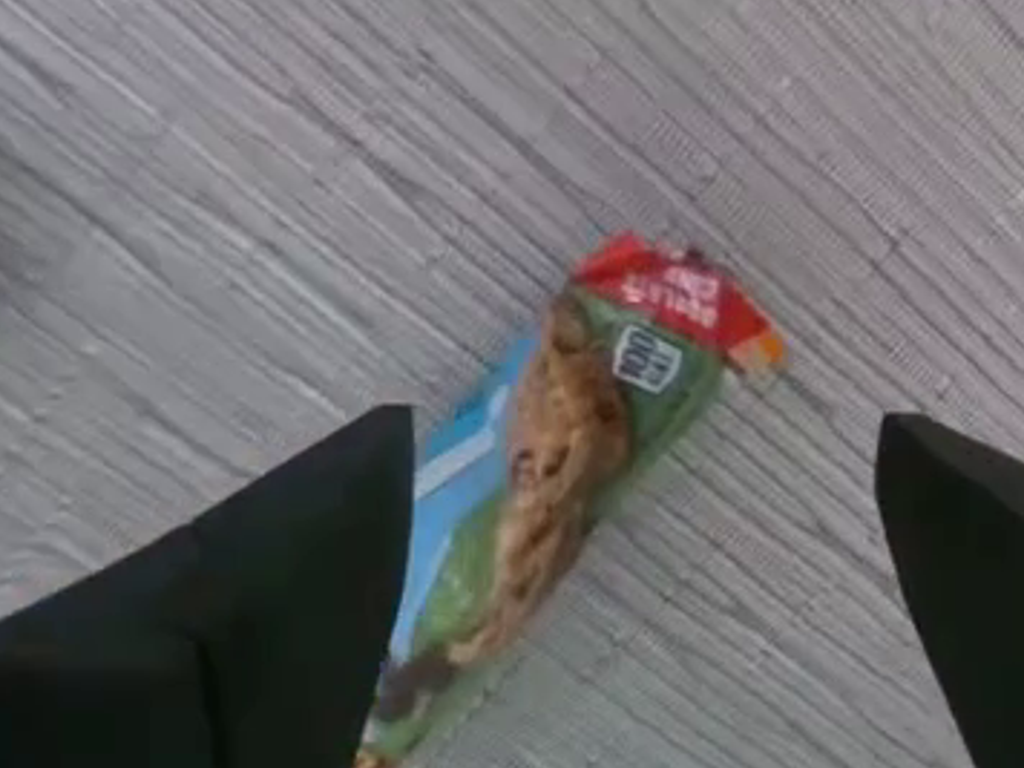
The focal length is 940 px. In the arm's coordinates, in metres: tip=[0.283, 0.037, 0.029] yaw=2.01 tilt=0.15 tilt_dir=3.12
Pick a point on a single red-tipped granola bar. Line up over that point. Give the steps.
Single red-tipped granola bar: pixel (562, 487)
Where the gripper would land: (643, 443)
Offset right in the image ≈ -0.011 m
Offset up in the image ≈ -0.005 m
Image right, in the arm's axes = (cos(yaw), sin(yaw)) = (cos(2.01), sin(2.01)) = (-0.425, 0.905)
Image up, in the arm's axes = (-sin(yaw), cos(yaw)) = (-0.905, -0.425)
Move = offset right * image right + offset up * image up = -0.011 * (-0.425, 0.905) + (-0.005) * (-0.905, -0.425) = (0.009, -0.008) m
Target = tip + move = (0.283, 0.037) + (0.009, -0.008) = (0.292, 0.029) m
Distance to move = sqrt(0.009^2 + (-0.008)^2) = 0.012 m
Lined up already (within 0.02 m)? 0.012 < 0.02, so yes
